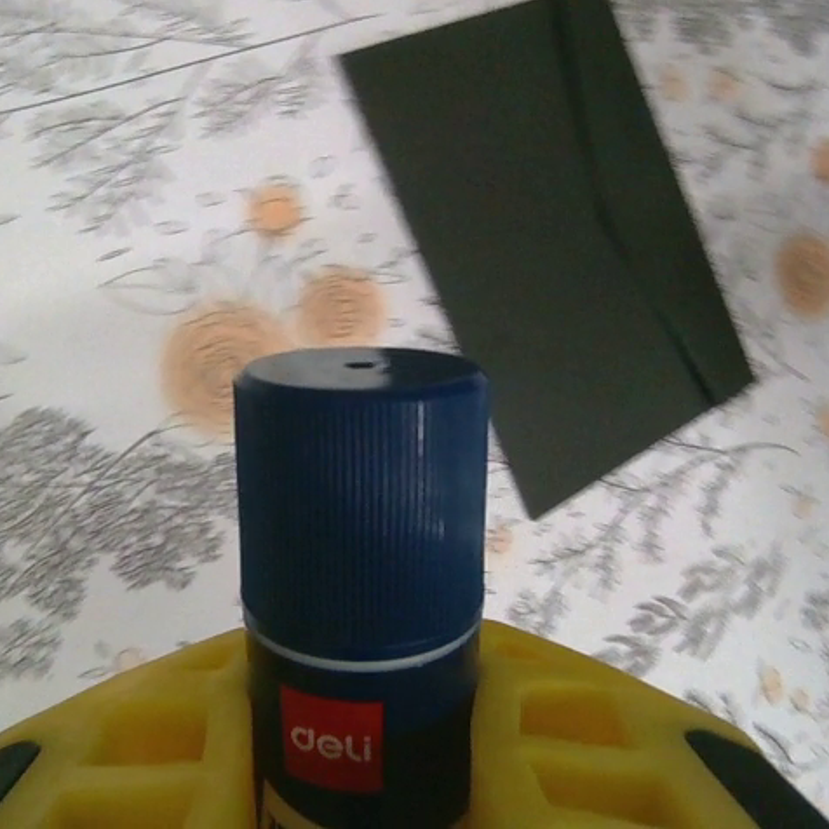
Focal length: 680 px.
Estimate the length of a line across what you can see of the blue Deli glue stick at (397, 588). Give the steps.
True span ≈ 2.3 cm
Endpoints: (242, 588), (483, 588)
Span in the image = 483 - 242 = 241 px
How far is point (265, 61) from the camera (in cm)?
21.9
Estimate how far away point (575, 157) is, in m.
0.26
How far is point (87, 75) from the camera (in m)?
0.20
